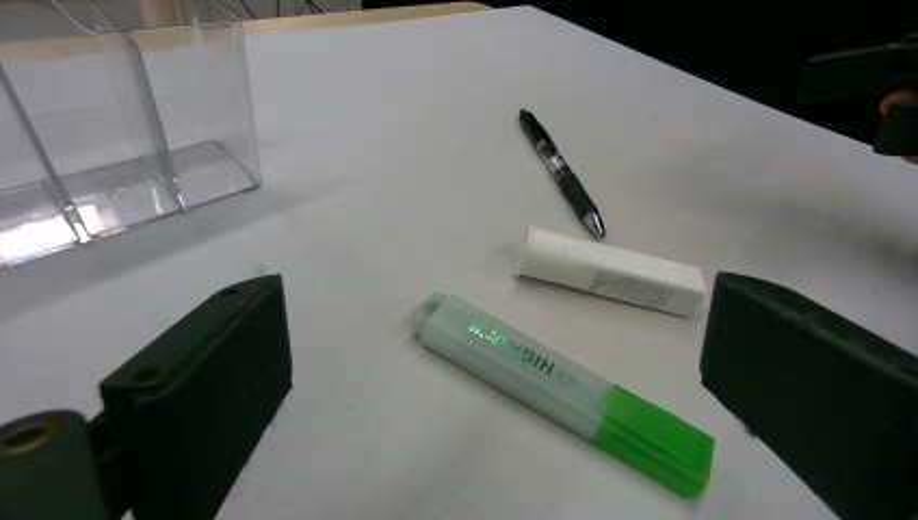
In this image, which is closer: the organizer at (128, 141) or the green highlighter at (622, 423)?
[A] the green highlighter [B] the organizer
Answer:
A
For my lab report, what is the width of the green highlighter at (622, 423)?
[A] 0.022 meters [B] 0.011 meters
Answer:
A
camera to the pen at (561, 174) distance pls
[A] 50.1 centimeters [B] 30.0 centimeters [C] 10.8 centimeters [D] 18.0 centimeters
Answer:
B
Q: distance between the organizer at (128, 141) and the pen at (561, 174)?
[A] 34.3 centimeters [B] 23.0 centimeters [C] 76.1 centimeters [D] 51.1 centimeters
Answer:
B
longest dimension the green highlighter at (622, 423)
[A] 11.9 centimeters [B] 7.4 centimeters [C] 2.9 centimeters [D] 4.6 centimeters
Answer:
A
